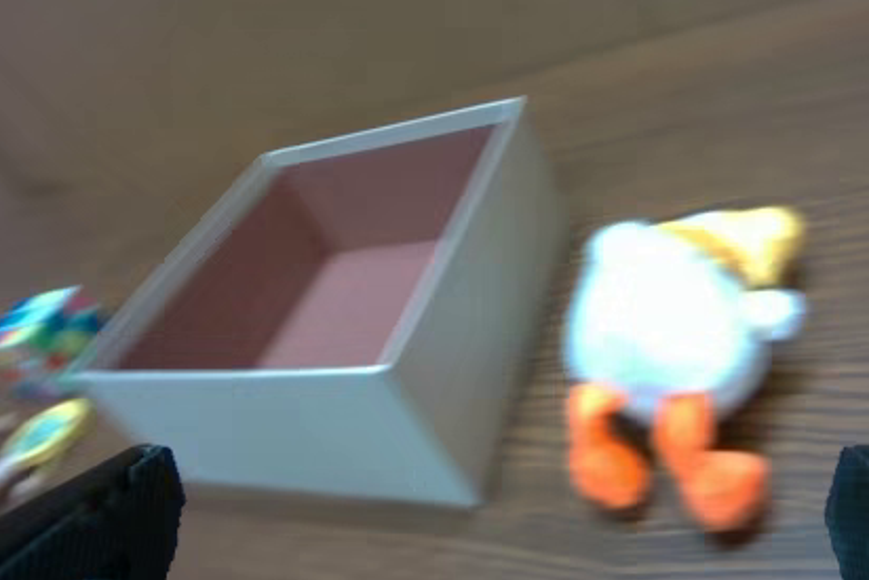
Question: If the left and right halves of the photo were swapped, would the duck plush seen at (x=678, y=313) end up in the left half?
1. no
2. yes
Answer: 2. yes

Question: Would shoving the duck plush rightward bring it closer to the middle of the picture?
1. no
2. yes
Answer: 1. no

